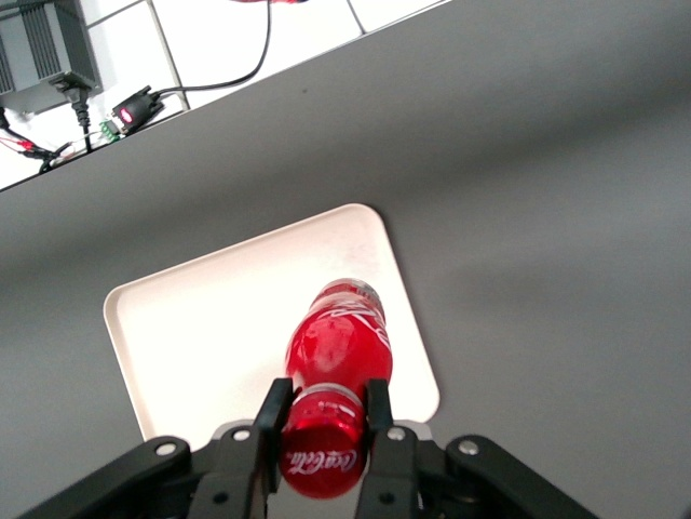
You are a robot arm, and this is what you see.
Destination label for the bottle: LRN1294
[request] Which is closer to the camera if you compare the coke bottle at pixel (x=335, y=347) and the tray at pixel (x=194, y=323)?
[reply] The coke bottle
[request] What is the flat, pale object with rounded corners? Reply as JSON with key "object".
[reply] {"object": "tray"}
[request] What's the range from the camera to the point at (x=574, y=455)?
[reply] 45.3 cm
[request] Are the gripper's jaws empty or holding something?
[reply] Holding something
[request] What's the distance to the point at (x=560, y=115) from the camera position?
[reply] 43.7 cm
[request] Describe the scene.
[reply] A black gripper has a red Coca-Cola bottle between its jaws, above a pale tray on a grey surface. Beyond the surface's edge, cables and a grey box are visible against a white tiled floor.
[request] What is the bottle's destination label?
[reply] The bottle's destination label is LRN1294.
